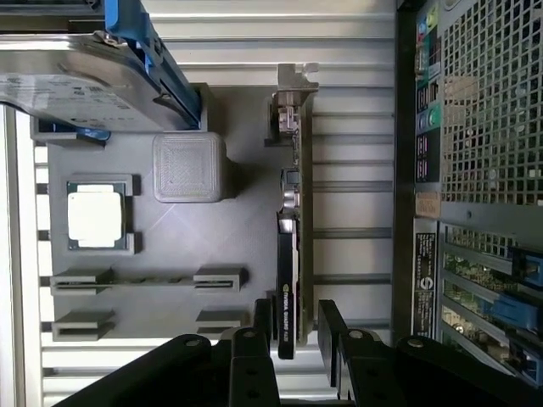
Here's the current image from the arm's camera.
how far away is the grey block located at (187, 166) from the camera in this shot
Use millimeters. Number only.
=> 136
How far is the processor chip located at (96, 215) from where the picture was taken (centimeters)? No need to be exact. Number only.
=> 26
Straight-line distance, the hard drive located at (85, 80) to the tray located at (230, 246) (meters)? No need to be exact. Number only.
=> 0.16
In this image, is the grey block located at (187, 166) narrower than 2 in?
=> yes
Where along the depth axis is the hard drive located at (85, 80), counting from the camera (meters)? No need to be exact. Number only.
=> 0.16
